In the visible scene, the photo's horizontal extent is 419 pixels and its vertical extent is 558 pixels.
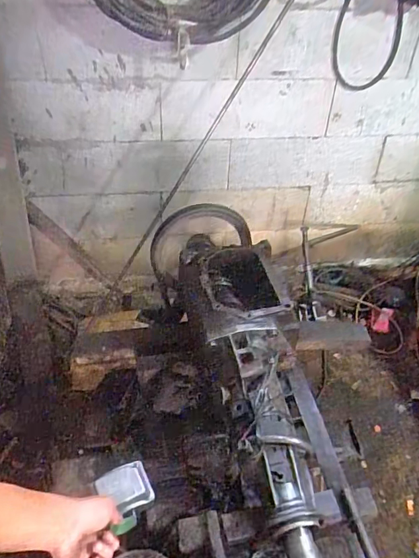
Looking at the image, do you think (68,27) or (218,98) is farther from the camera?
(218,98)

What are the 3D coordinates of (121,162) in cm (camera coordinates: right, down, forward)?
(-29.4, -39.0, 153.4)

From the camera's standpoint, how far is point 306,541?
1.807 feet

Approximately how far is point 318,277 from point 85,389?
1.057 meters

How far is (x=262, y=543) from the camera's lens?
575 mm

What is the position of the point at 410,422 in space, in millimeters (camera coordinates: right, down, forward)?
(689, 495, 1512)

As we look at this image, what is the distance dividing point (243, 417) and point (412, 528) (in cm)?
92.6

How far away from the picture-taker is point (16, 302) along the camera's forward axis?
1752 millimetres

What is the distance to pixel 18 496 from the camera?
45.6 centimetres

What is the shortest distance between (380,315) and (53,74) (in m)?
1.457

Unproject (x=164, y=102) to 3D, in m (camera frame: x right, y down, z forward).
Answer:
(-0.141, -0.551, 1.436)

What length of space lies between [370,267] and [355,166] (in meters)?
0.505

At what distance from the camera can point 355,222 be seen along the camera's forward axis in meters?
1.834

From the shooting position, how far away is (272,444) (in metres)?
0.623

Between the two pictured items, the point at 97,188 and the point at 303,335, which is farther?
the point at 97,188

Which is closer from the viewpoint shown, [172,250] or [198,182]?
[172,250]

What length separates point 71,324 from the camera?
5.742 feet

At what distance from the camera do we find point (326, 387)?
1.617 m

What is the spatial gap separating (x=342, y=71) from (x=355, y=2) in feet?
0.651

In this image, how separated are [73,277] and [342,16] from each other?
1277 millimetres

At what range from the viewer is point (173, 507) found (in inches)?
27.61

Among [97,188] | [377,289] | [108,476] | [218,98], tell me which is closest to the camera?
[108,476]

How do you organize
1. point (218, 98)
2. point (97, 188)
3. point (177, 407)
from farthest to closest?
point (97, 188)
point (218, 98)
point (177, 407)
